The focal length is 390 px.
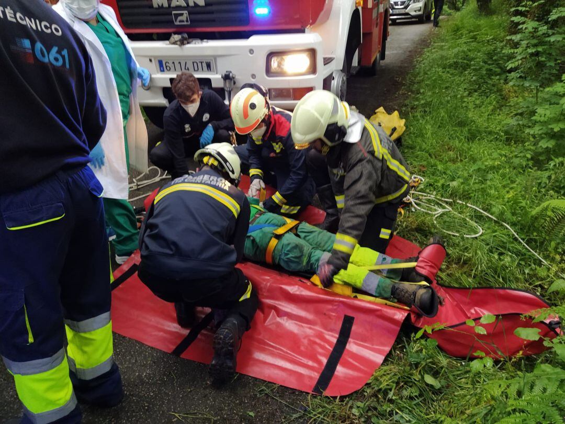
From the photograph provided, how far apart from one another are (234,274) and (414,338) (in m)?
1.11

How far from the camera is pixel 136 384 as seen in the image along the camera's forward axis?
2.19m

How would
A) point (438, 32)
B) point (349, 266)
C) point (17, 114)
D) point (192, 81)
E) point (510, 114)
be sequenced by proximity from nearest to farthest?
point (17, 114)
point (349, 266)
point (192, 81)
point (510, 114)
point (438, 32)

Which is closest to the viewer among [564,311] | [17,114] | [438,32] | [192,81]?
[17,114]

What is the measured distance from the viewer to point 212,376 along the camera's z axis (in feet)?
6.79

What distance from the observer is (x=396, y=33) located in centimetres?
1276

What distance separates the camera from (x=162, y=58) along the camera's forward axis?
153 inches

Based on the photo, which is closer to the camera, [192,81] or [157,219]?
[157,219]

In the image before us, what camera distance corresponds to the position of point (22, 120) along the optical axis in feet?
4.41

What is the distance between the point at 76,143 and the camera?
60.5 inches

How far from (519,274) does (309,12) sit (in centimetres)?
282

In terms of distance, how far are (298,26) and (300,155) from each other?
4.30 feet

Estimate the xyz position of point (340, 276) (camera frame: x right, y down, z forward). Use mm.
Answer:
(372, 409, 2457)

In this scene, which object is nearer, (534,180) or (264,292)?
(264,292)

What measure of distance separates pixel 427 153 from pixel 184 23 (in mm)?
2953

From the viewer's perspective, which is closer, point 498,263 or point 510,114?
point 498,263

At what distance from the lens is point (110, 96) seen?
2541 mm

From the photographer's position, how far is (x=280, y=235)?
111 inches

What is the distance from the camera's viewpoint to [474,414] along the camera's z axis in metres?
1.77

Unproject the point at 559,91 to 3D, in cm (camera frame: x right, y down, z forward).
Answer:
(256, -112, 356)

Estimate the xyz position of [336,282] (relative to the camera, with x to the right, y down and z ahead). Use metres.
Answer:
(0.35, 0.45, 2.46)

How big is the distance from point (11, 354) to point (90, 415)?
754mm

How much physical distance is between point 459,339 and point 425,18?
15.5 metres
